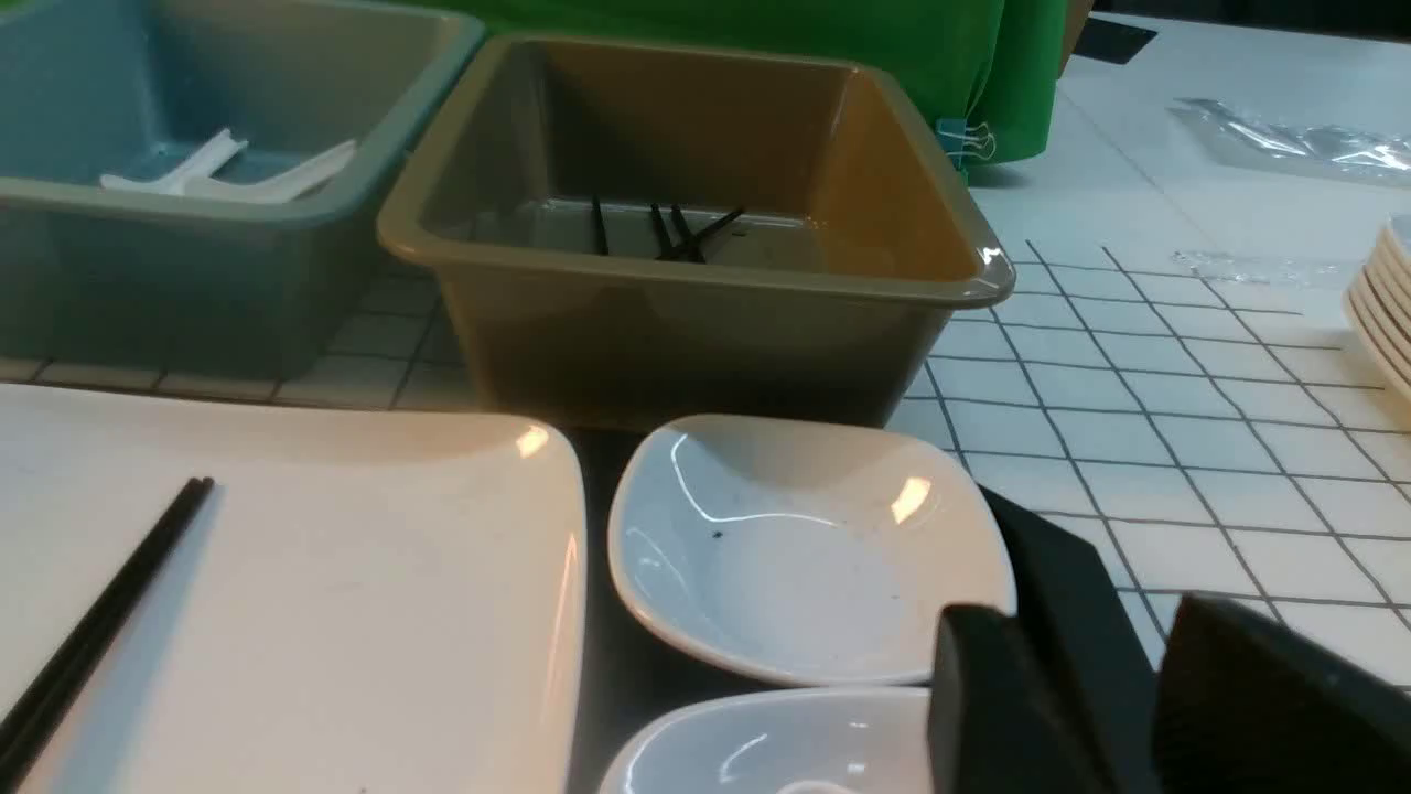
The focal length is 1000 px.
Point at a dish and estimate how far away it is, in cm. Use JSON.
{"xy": [800, 530], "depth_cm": 37.4}
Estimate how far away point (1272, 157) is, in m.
0.847
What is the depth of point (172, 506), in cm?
35.0
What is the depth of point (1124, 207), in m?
0.715
